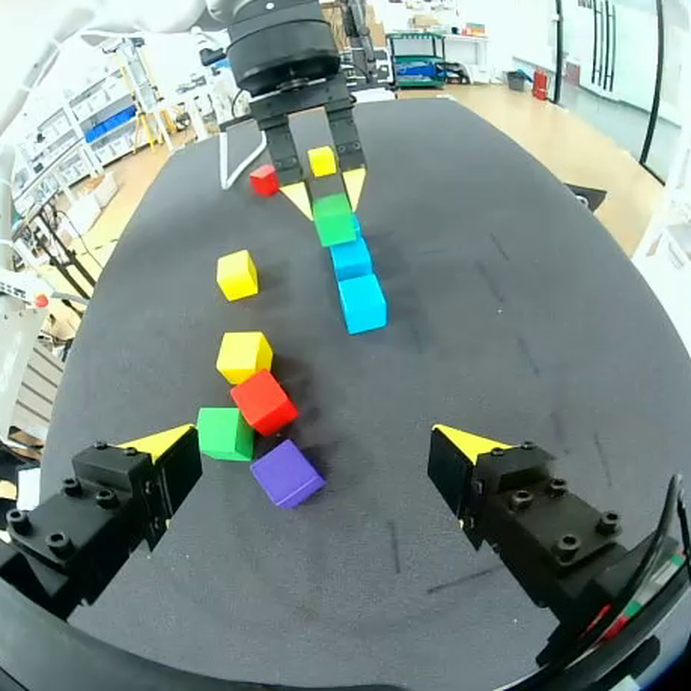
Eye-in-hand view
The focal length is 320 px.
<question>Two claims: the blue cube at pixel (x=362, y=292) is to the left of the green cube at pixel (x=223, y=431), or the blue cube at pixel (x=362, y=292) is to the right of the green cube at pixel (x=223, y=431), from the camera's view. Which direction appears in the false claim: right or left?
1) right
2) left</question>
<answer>2</answer>
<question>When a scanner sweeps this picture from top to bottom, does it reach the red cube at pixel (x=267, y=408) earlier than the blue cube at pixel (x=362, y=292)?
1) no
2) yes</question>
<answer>1</answer>
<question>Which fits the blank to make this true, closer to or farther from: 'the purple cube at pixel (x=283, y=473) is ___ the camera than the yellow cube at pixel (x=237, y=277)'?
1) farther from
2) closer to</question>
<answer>2</answer>
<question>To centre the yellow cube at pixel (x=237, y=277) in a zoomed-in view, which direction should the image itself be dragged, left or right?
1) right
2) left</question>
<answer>1</answer>
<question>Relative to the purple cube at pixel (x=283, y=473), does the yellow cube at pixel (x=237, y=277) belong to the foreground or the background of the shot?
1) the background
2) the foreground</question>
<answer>1</answer>
